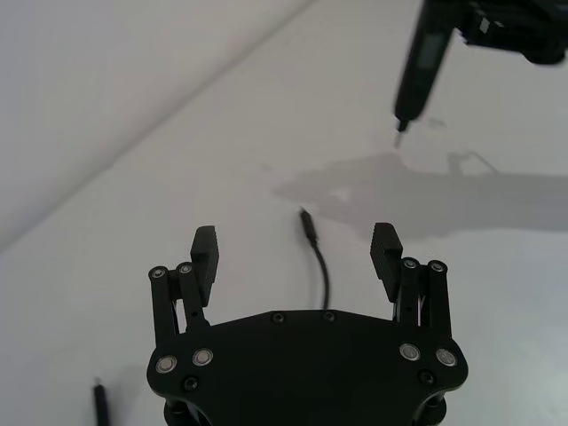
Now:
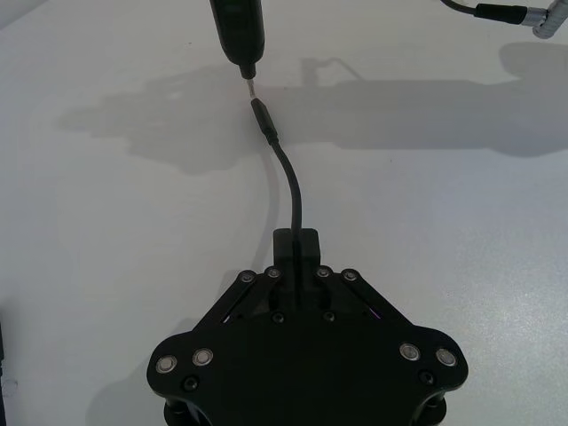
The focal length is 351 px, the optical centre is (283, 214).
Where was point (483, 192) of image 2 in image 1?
[474, 278]
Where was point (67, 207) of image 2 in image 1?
[142, 313]
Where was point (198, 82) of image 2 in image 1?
[238, 204]
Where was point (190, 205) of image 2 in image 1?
[238, 306]
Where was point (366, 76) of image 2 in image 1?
[369, 189]
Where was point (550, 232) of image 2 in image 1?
[535, 309]
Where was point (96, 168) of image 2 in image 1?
hidden
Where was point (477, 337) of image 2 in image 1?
[484, 406]
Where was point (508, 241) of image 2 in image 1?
[500, 320]
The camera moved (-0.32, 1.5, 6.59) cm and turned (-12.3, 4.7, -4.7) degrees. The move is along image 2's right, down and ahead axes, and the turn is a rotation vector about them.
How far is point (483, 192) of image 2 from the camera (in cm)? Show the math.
In image 1: (474, 278)
Lens distortion: small
With the camera's turn undone = (474, 278) rotated by (12.3, -4.7, 4.7) degrees = (432, 214)
Disparity in x = 432 - 483 = -51 px
Pixels from centre = 432 - 283 = 149 px
Depth = (focal length * move right - pixels from centre * move ahead) / disparity = (351 * (-0.32) - 149 * 6.59) / (-51) = (-112.32 - 981.91) / (-51) = -1094.23 / (-51) = 21.5 cm
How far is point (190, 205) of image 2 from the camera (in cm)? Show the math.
In image 1: (238, 306)
Lens distortion: small
With the camera's turn undone = (238, 306) rotated by (12.3, -4.7, 4.7) degrees = (206, 224)
Disparity in y = 224 - 205 = 19 px
Pixels from centre = 224 - 214 = 10 px
Depth = (focal length * move down - pixels from centre * move ahead) / disparity = (351 * 1.5 - 10 * 6.59) / 19 = (526.5 - 65.9) / 19 = 460.6 / 19 = 24.2 cm
